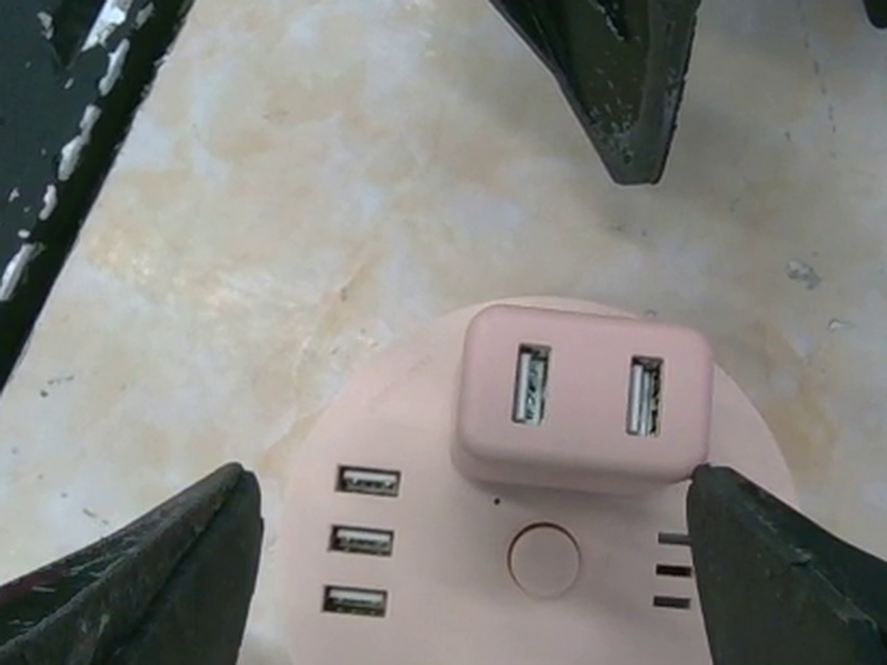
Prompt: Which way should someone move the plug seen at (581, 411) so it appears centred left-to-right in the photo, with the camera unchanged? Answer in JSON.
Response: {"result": "left"}

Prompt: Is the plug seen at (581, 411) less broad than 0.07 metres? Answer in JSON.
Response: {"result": true}

